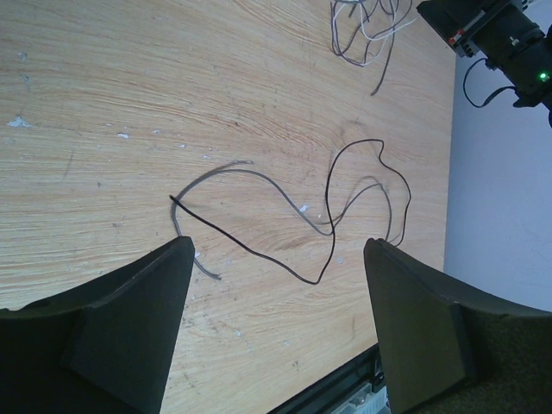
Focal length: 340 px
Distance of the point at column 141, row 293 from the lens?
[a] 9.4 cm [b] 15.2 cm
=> a
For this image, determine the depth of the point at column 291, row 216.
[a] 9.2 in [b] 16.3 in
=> b
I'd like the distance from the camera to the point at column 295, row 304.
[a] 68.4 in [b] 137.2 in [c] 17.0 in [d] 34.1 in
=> c
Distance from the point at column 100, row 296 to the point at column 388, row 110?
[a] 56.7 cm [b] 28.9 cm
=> a
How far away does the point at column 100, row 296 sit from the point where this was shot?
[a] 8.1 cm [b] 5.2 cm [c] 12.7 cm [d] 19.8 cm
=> a
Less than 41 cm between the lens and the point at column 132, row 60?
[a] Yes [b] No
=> a
